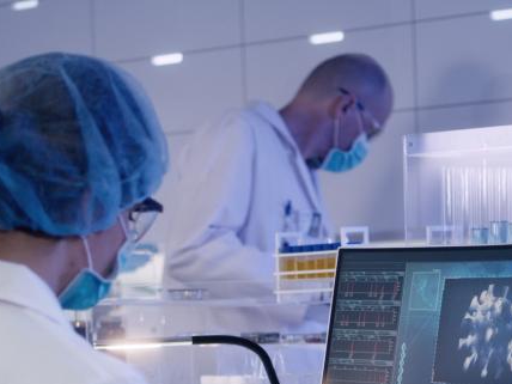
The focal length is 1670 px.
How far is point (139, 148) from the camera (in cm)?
214.5
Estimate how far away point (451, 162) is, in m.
2.981
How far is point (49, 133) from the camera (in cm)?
204.0
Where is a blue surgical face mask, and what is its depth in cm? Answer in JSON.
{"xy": [93, 280], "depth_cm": 216.5}
